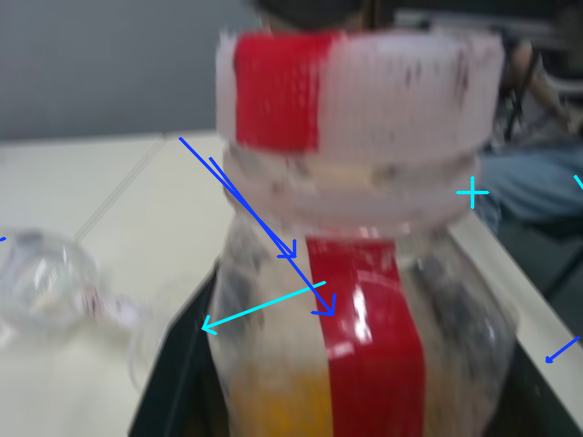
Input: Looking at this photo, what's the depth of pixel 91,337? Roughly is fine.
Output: 25 centimeters
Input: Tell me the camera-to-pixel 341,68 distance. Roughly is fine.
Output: 6 centimeters
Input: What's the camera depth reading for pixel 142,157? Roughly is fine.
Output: 54 centimeters
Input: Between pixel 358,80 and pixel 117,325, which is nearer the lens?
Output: Pixel 358,80
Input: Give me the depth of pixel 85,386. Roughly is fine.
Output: 22 centimeters
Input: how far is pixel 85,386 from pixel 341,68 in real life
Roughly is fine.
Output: 24 centimeters
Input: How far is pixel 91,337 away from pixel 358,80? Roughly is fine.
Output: 26 centimeters
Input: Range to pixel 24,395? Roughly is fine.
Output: 22 centimeters
